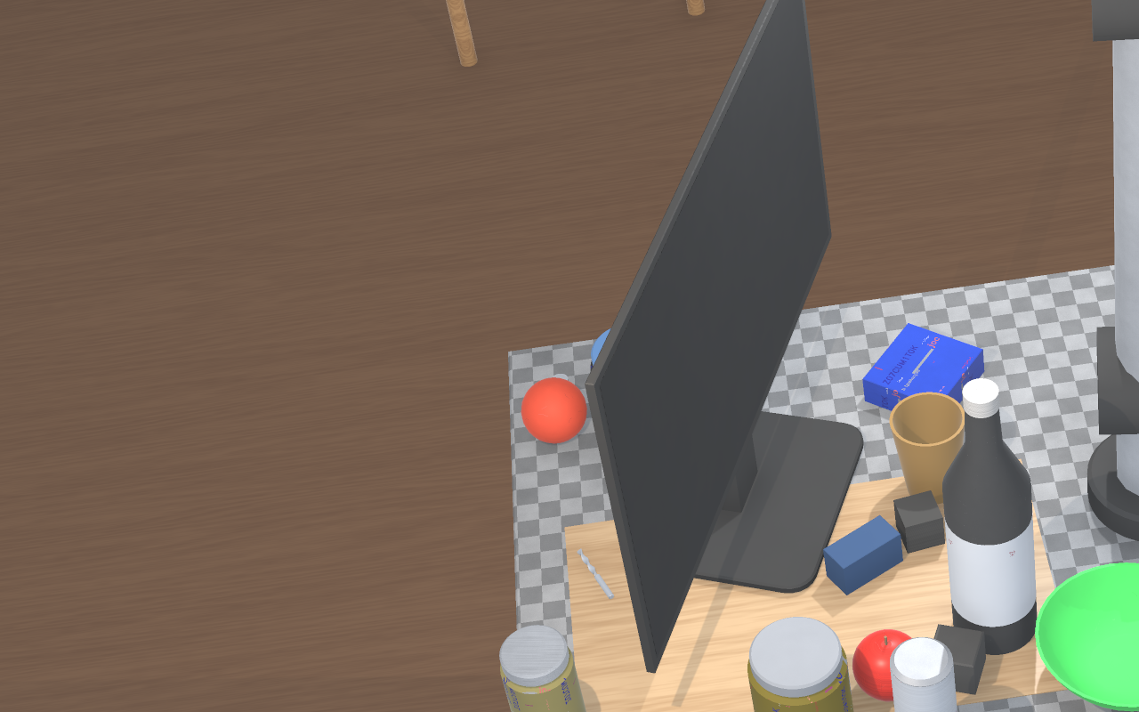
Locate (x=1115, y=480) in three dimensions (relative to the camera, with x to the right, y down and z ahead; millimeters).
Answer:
(511, 116, 2351)

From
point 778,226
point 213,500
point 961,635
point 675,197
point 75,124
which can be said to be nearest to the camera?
point 675,197

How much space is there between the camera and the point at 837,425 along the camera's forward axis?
98.06 inches

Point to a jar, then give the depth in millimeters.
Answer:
(798,668), 2149 millimeters

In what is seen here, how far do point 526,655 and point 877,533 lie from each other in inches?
15.08

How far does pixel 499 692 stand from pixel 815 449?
810 millimetres

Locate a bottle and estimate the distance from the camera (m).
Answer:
[989,529], 2.152 m

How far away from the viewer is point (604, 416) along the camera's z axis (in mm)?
1989

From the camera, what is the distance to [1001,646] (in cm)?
226.0

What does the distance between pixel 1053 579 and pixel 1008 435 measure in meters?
0.190

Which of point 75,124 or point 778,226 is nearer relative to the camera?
point 778,226

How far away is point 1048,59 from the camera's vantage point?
3.860 m

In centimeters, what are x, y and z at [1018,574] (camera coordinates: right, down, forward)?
(39.4, 19.2, 220.1)

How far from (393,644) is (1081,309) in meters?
1.076

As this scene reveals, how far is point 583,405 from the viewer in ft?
8.276

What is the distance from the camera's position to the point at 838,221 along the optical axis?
3.669m

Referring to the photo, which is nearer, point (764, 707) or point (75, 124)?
point (764, 707)

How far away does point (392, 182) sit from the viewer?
3.897m

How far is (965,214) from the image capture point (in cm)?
363.6
